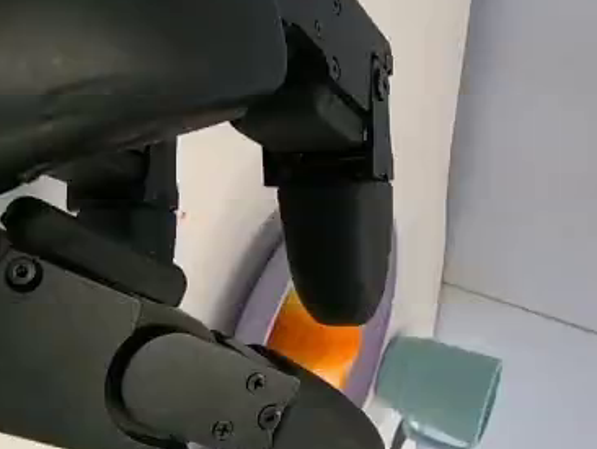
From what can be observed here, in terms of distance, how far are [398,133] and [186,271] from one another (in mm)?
256

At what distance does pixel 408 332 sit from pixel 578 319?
0.17 m

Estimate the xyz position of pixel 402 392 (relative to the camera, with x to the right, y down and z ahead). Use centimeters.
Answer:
(9.2, 15.1, 57.0)

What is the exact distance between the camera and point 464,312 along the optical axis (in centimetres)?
71.7

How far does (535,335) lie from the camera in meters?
0.67

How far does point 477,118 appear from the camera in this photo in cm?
61.6

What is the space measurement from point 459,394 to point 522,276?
0.17 m

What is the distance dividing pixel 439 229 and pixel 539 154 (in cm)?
12.6

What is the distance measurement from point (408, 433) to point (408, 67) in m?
0.34

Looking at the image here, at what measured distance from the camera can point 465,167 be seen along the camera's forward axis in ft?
2.11

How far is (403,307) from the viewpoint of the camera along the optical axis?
0.62 m

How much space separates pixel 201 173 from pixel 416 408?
378 millimetres

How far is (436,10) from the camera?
491mm

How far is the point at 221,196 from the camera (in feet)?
0.96

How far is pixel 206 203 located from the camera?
0.28 metres

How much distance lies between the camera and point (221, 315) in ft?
1.04

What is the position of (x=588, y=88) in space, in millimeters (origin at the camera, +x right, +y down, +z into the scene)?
(245, -115, 547)

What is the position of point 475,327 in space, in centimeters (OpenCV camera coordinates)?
(19.8, 11.6, 71.7)
